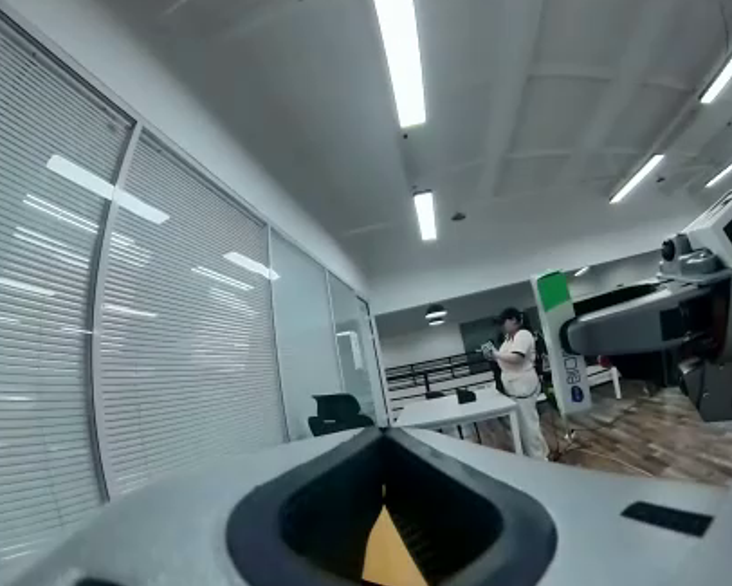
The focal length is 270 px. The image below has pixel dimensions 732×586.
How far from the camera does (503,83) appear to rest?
2281 mm

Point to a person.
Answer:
(518, 374)

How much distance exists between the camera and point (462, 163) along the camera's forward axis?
348.0 centimetres

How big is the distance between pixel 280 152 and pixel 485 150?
8.700 feet

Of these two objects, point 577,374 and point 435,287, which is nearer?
point 577,374

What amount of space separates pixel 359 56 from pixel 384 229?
296.0 centimetres

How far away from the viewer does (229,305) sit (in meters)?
1.392

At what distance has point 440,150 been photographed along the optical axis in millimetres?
3217

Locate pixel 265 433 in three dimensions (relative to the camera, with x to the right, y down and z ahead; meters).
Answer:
(-0.565, 0.783, 1.381)

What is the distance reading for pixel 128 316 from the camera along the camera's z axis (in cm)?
80.8

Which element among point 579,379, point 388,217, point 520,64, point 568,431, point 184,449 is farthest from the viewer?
point 388,217

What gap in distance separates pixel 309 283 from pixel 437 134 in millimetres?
2326

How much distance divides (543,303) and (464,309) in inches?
224.53

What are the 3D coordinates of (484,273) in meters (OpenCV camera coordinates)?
(2.119, -0.364, 4.642)

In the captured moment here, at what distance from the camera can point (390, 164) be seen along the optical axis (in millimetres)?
3335

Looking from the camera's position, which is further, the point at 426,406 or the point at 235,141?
the point at 426,406

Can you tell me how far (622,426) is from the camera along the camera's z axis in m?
2.042

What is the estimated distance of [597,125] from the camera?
108.55 inches
